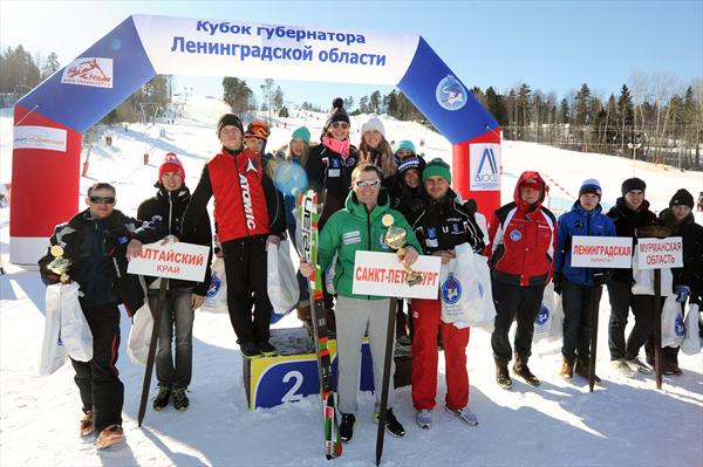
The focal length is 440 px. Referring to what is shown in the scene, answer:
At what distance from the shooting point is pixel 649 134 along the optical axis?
5506 cm

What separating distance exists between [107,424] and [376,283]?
209 centimetres

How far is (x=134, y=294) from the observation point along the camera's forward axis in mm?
3254

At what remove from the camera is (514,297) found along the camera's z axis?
399 centimetres

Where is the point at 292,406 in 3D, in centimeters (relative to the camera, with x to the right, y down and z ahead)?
(-48, 140, 357)

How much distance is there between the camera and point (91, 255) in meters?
3.05

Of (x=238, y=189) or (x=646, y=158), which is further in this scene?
(x=646, y=158)

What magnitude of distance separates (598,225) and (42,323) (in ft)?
20.4

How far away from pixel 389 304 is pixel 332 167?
155cm

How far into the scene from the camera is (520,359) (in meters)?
4.19

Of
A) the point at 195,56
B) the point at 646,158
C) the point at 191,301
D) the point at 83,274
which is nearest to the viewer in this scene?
the point at 83,274

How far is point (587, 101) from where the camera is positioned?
7144 cm

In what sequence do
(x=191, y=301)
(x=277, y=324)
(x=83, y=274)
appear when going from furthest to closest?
(x=277, y=324)
(x=191, y=301)
(x=83, y=274)

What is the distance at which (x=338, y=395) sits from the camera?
332cm

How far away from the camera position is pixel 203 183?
354 centimetres

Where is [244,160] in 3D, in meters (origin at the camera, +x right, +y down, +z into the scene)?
(-0.87, -0.59, 3.58)

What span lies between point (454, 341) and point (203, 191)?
2.30 metres

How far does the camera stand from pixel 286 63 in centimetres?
717

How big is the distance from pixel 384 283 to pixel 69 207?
6959 mm

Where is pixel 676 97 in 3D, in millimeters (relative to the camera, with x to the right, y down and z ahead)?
(38010, -15889, 51844)

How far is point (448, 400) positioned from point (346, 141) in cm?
246

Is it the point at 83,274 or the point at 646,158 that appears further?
the point at 646,158

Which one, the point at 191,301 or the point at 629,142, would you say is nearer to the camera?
the point at 191,301
